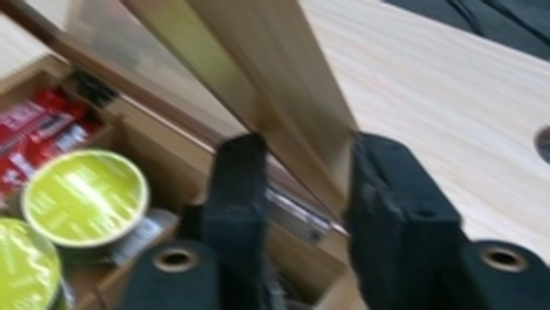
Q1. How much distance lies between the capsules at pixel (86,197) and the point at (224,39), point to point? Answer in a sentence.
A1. It's about 0.175 metres.

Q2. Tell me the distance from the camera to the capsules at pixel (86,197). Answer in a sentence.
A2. The camera is 0.228 metres from the capsules at pixel (86,197).

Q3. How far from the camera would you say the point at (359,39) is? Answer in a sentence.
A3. It's roughly 0.436 metres from the lens.

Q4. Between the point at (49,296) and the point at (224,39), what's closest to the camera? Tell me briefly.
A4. The point at (224,39), I think.

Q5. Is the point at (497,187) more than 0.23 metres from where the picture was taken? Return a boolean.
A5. true

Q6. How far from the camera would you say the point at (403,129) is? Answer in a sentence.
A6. The camera is 0.361 metres from the point at (403,129).

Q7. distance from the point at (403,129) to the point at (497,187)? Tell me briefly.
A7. Close to 0.071 metres.

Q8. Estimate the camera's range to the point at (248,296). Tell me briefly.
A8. About 0.075 metres from the camera.

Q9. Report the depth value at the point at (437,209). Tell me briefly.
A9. About 0.078 metres.

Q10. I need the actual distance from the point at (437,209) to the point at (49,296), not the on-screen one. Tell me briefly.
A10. Best guess: 0.179 metres.

